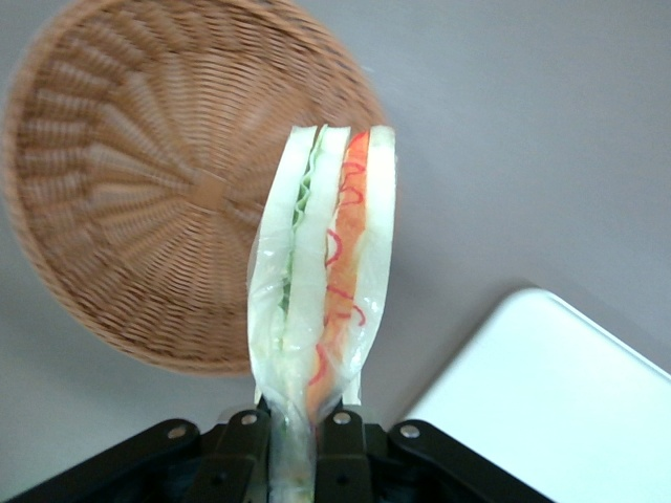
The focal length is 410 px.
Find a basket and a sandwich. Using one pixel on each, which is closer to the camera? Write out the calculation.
Basket: pixel (137, 211), depth ~ 34.5 cm
Sandwich: pixel (323, 268), depth ~ 14.1 cm
Depths: 14.1 < 34.5
Answer: sandwich
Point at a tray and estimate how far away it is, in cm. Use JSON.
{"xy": [557, 410], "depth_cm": 39.1}
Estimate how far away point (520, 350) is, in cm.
37.6
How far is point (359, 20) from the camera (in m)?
0.313
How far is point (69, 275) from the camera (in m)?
0.327
